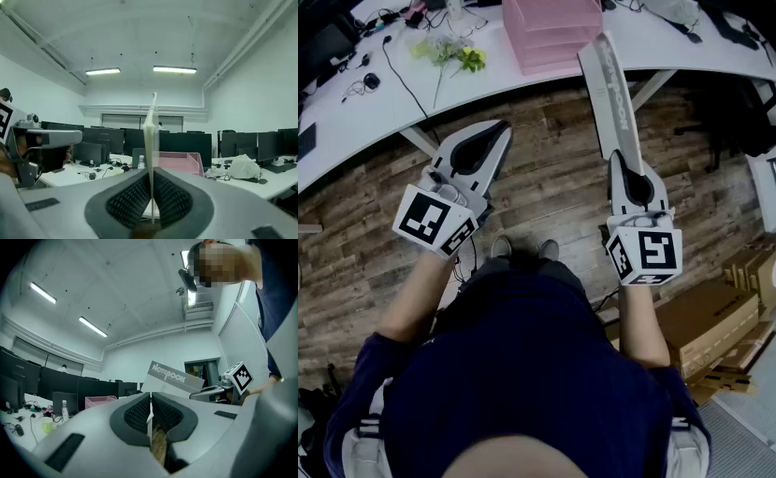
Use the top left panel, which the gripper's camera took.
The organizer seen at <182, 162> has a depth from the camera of 728 mm.
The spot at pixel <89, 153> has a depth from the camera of 1125 mm.
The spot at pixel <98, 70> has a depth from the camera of 2716 mm.
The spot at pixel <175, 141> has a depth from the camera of 898 mm.
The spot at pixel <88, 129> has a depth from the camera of 1308 mm.
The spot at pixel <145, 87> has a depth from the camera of 3978 mm.
